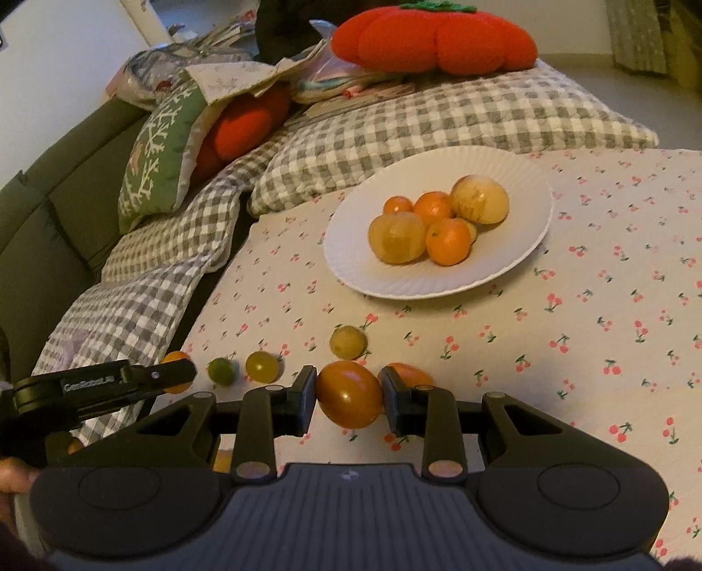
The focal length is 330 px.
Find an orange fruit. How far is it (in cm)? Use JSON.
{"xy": [412, 374], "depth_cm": 19.0}
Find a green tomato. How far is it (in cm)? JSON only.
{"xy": [220, 371], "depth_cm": 29.2}
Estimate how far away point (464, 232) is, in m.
0.23
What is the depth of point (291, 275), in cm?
37.0
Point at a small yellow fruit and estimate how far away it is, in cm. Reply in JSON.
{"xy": [348, 341], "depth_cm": 24.9}
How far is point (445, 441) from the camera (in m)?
0.07
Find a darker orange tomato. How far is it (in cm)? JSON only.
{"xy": [348, 393], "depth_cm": 12.7}
